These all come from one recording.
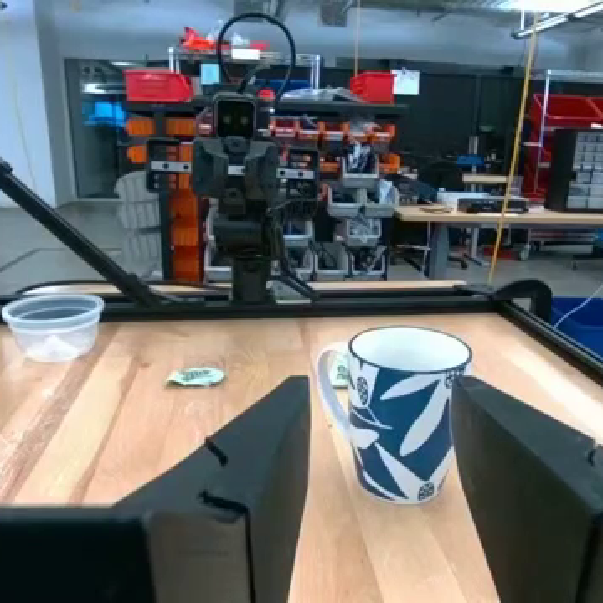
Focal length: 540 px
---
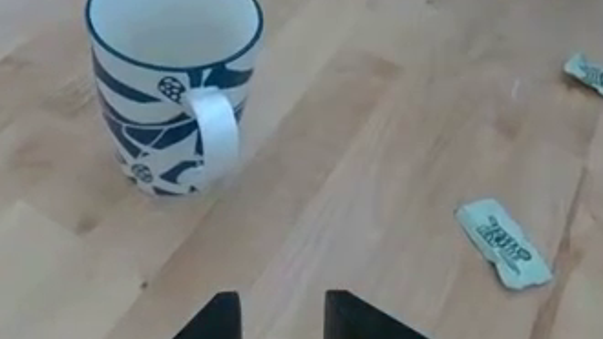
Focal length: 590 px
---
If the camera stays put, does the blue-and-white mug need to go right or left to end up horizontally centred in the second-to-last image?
left
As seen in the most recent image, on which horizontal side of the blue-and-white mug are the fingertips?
right
